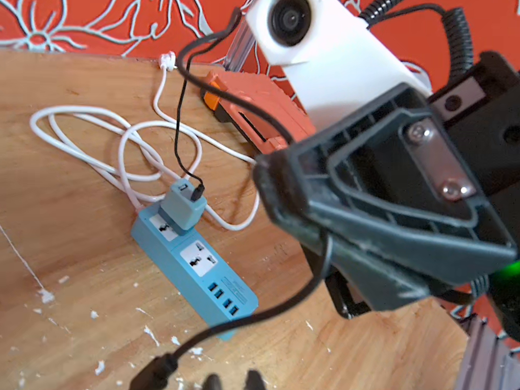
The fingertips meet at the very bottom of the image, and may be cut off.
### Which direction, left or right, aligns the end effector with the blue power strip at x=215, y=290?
left

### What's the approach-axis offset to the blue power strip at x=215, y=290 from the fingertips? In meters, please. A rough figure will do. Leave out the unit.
0.22

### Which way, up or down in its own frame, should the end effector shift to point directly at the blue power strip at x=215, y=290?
down

